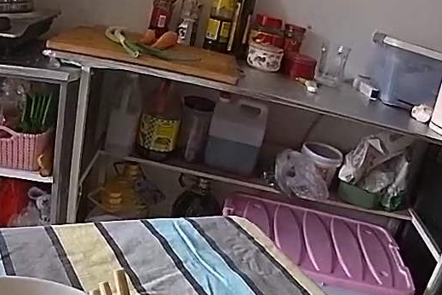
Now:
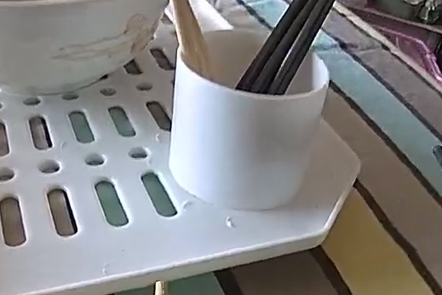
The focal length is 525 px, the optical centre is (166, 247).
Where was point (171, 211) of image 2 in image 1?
out of view
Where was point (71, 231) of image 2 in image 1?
out of view
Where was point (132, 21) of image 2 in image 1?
out of view
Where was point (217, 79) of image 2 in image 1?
out of view
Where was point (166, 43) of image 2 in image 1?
out of view
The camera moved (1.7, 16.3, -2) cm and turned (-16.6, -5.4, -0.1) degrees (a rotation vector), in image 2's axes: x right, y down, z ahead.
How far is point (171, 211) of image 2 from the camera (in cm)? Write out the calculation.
Match in image 1: out of view, so can't triangulate
Depth by eye ≈ 23.9 cm
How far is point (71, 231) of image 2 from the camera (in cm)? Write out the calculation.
Match in image 1: out of view, so can't triangulate
Depth by eye ≈ 22.7 cm
